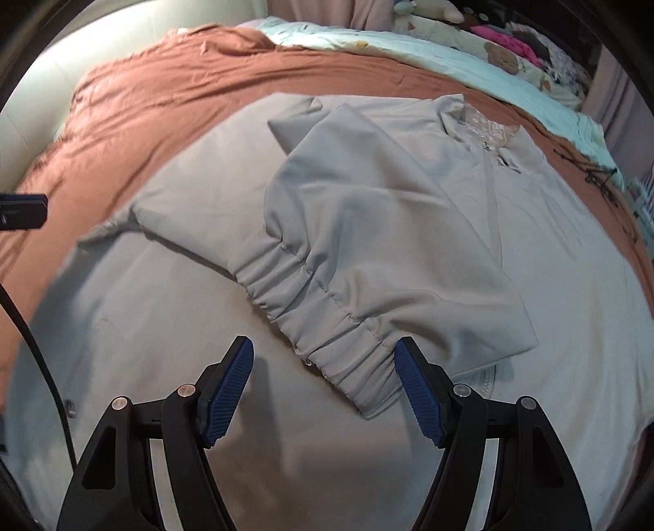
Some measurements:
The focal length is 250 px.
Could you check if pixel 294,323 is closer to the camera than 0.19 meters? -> Yes.
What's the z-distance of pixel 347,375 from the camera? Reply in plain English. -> The distance between the lens and pixel 347,375 is 0.117 meters.
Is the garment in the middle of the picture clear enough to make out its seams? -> Yes, it is evenly lit and sharp enough for the seams to show.
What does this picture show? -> A light grey jacket lies partly folded on a bed with a rust-brown cover, with black gripper fingers with blue pads reaching in from the bottom.
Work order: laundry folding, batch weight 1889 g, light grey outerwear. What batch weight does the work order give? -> 1889 g
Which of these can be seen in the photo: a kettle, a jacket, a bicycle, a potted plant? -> Jacket
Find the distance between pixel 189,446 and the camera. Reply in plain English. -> Looking through the camera, pixel 189,446 is about 0.049 meters away.
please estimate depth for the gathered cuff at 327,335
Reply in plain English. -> The depth at the gathered cuff at 327,335 is 0.121 meters.
